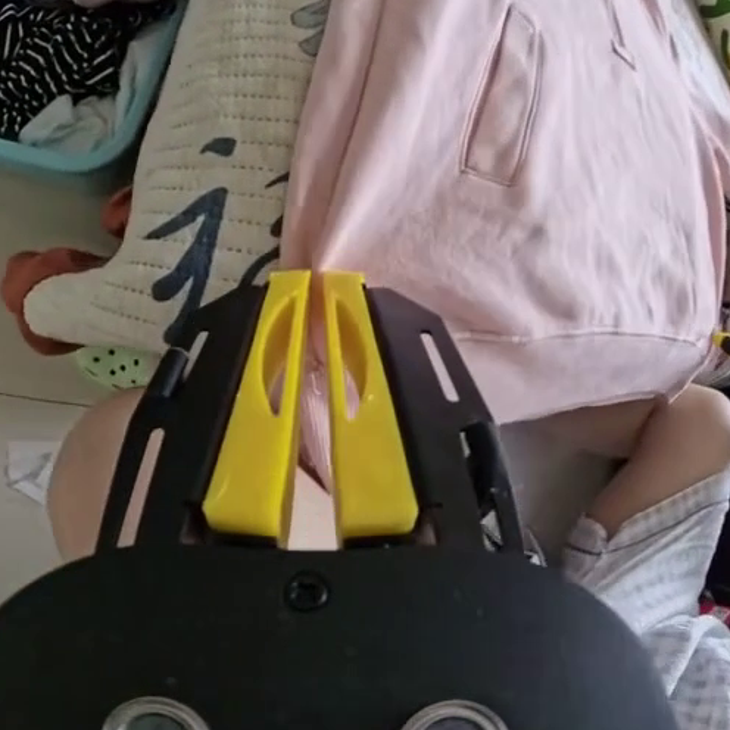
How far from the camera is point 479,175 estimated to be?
21.7 centimetres

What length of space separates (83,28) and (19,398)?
552 millimetres

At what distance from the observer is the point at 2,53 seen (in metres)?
0.27

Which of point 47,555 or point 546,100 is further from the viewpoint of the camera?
point 47,555

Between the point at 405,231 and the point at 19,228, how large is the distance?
617mm

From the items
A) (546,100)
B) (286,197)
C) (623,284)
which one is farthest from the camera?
(623,284)

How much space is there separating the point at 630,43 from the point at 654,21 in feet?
0.66

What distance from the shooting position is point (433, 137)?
0.652ft

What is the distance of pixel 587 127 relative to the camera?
0.938 ft

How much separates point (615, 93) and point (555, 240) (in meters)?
0.24

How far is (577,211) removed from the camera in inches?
10.43

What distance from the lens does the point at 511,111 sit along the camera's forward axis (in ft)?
0.74

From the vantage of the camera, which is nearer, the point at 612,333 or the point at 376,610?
the point at 376,610

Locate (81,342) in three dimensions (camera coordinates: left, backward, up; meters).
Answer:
(0.162, -0.204, 0.006)

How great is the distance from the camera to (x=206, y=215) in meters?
0.18

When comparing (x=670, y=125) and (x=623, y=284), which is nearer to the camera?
(x=623, y=284)

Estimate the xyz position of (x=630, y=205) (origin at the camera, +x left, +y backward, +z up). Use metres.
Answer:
(-0.250, -0.321, 0.131)

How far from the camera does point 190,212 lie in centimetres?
17.9

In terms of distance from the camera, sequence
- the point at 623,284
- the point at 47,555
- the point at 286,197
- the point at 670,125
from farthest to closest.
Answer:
the point at 47,555 > the point at 670,125 > the point at 623,284 > the point at 286,197

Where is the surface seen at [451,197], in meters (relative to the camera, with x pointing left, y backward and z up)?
(-0.049, -0.210, 0.089)

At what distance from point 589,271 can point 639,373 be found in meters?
0.15

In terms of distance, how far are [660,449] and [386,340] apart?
24.02 inches

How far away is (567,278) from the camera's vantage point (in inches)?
9.94
